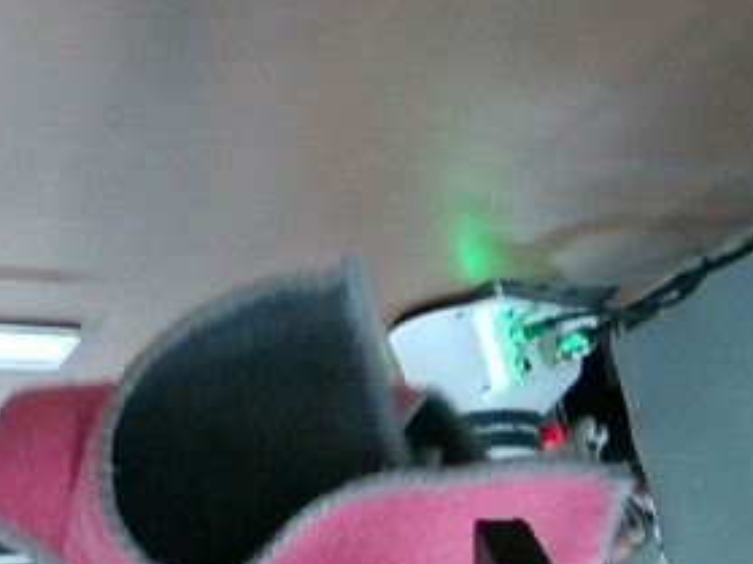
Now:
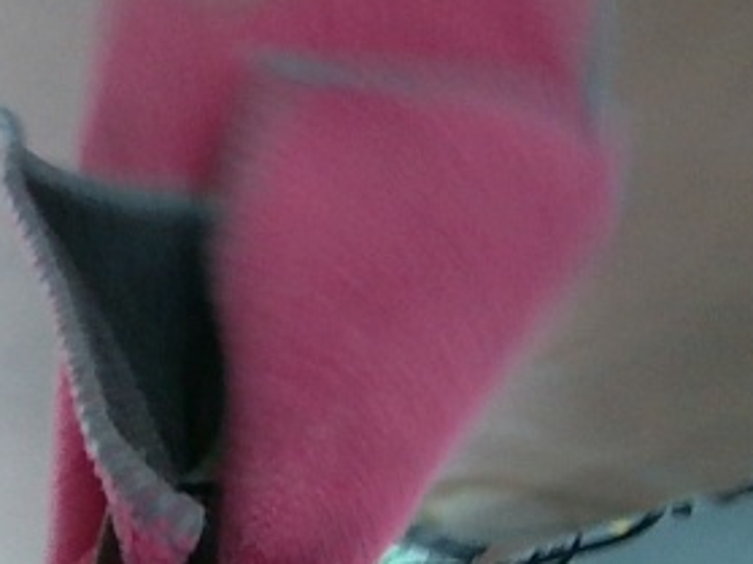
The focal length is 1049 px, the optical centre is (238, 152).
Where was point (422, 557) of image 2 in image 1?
[553, 310]
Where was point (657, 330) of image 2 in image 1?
[736, 32]
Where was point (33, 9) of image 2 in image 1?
out of view
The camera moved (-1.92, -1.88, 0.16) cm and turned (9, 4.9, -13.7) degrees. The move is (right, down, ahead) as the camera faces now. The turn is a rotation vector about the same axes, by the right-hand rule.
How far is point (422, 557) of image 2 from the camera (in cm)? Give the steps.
Same point in image 1: (553, 310)
Lens distortion: small
With the camera's turn undone = (553, 310) rotated by (-9, -4.9, 13.7) degrees = (402, 540)
Disparity in x = 402 − 422 = -20 px
Pixels from centre = 402 − 238 = 164 px
Depth = (focal length × move right − pixels from centre × move ahead) / disparity = (1049 × (-1.92) − 164 × 0.16) / (-20) = (-2014.08 − 26.24) / (-20) = -2040.32 / (-20) = 102.0 cm
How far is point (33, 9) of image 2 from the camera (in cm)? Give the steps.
Same point in image 1: out of view, so can't triangulate
Depth by eye ≈ 48.3 cm
